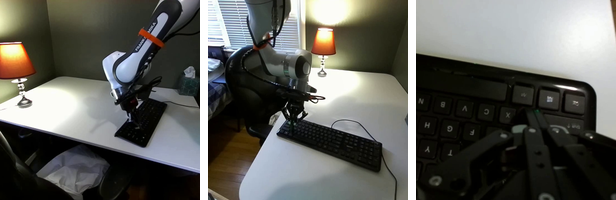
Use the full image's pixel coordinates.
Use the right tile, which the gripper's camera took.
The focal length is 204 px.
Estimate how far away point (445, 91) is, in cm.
17.8
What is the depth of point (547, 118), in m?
0.177
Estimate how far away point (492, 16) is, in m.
0.208
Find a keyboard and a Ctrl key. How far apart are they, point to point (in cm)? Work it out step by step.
Keyboard: pixel (443, 83), depth ≈ 17.9 cm
Ctrl key: pixel (574, 103), depth ≈ 18.2 cm
Difference across the image ≈ 11.8 cm
Depth difference = 18.2 - 17.9 = 0.3 cm
Straight-line distance = sqrt(difference across the image^2 + depth difference^2) = sqrt(11.8^2 + 0.3^2) = 11.8 cm
